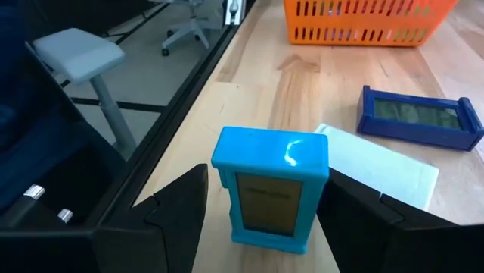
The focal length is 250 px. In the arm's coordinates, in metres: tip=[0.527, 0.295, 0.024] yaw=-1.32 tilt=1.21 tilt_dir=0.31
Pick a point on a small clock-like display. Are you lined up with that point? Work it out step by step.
Small clock-like display: at (269, 196)
Going straight down, the gripper lands at: (268, 211)
Gap right in the image ≈ 0.002 m
Gap up in the image ≈ -0.021 m (measured parallel to the ground, though from here the point appears above the landing spot)
Image right, in the arm's axes = (cos(yaw), sin(yaw)) = (cos(-1.32), sin(-1.32)) = (0.248, -0.969)
Image up, in the arm's axes = (-sin(yaw), cos(yaw)) = (0.969, 0.248)
Move = gap right · image right + gap up · image up = 0.002 · (0.248, -0.969) + (-0.021) · (0.969, 0.248) = (-0.020, -0.007) m
Target = tip + move = (0.527, 0.295) + (-0.020, -0.007) = (0.507, 0.288) m
Distance to move = √((-0.020)² + (-0.007)²) = 0.021 m
Lined up (within 0.02 m)? 0.021 ≥ 0.02, so no
